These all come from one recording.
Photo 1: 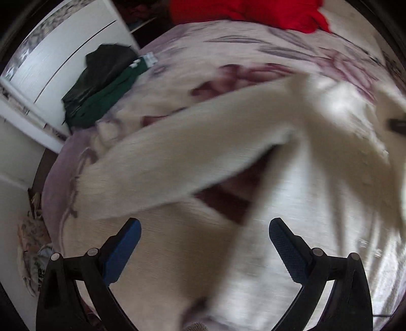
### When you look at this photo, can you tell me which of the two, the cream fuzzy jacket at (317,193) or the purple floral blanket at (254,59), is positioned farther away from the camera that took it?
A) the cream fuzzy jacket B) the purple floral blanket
B)

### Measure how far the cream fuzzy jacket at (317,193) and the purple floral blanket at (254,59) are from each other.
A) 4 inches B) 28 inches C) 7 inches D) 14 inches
D)

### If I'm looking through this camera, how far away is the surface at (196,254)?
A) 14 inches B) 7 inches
B)

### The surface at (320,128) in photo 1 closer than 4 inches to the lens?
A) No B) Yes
A)

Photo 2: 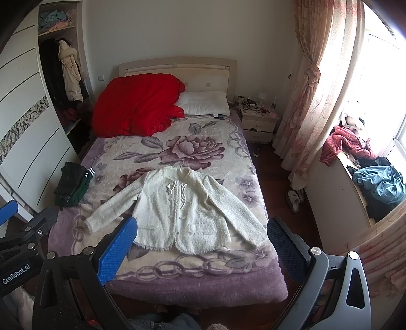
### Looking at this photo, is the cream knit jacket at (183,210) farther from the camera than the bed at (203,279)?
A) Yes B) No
A)

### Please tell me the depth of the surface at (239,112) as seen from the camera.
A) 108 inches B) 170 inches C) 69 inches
C)

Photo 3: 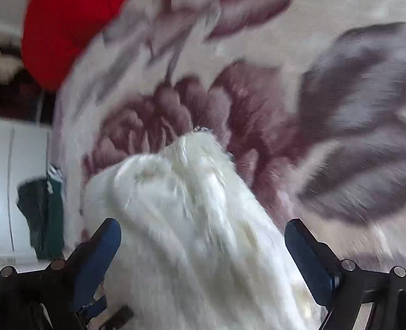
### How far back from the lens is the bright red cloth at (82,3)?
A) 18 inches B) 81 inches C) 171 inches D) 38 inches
A)

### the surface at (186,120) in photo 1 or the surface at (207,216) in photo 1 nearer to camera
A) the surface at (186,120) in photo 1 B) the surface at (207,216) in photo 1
B)

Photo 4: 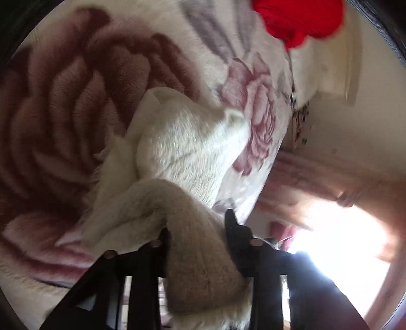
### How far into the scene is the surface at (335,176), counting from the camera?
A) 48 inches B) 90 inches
A)

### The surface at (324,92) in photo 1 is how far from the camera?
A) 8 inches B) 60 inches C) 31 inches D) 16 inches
A)

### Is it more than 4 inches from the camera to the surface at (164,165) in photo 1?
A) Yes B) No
A)

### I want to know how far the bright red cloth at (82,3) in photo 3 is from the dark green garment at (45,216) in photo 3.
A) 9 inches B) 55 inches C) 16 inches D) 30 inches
D)

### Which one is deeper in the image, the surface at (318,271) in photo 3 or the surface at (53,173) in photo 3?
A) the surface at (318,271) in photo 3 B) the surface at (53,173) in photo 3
B)

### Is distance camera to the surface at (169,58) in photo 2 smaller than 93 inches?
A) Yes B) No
A)

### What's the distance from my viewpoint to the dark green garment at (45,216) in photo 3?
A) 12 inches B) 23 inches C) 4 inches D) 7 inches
B)

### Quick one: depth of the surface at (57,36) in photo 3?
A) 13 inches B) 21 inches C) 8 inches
B)

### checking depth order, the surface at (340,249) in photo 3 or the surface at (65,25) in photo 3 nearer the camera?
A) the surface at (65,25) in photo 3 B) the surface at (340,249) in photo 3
B)

